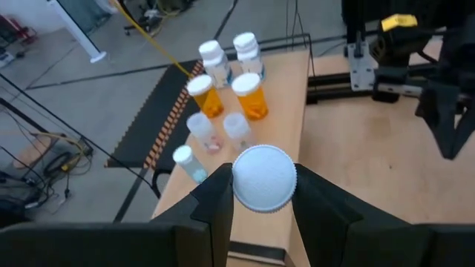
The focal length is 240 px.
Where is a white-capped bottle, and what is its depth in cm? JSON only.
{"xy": [264, 178], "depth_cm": 9.1}
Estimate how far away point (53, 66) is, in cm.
431.3
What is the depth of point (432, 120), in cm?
28.0
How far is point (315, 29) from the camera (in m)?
2.427
